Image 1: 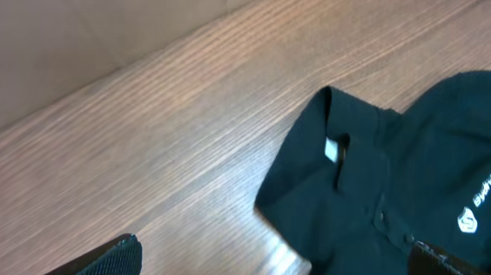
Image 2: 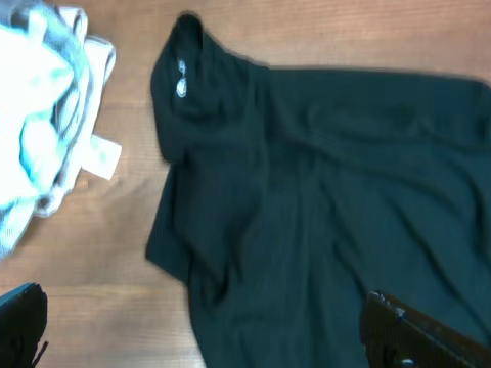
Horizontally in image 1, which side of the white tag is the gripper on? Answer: left
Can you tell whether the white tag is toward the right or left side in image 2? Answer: left
